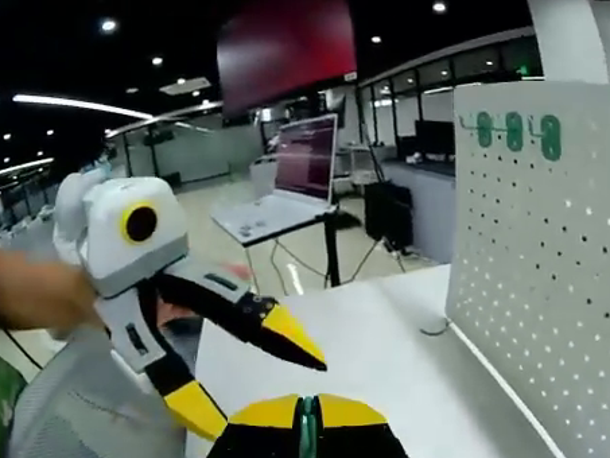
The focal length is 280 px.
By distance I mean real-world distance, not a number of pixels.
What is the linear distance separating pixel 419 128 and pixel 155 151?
200.08 inches

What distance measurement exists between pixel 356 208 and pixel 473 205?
144.85 inches

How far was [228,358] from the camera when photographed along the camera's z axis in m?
0.407

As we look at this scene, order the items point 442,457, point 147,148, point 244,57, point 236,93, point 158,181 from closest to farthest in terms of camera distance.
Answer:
point 158,181, point 442,457, point 244,57, point 236,93, point 147,148

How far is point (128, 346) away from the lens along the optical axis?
130 mm

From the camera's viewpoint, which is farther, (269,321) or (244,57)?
(244,57)

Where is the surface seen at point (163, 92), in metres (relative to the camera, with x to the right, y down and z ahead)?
(-2.767, -2.797, 4.693)

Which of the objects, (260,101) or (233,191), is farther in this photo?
(233,191)

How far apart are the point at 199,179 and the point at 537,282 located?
240.37 inches

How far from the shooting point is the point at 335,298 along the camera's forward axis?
547mm

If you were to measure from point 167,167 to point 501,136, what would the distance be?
20.294 feet

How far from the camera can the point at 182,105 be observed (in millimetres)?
5169

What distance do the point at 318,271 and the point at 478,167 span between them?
87.70 inches

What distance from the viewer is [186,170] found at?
559.5 cm

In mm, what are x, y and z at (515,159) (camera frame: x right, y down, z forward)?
(227, -84, 243)

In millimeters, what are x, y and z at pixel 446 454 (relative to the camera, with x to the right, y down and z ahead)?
(156, 239, 207)

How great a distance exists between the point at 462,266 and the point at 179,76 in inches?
212.31

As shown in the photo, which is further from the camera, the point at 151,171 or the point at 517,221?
the point at 151,171

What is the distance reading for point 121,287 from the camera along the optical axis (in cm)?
15.2

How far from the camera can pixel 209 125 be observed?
5.451 metres

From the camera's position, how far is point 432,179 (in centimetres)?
212.0

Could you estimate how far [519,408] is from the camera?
0.228m

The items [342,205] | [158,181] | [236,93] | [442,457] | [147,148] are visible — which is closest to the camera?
[158,181]
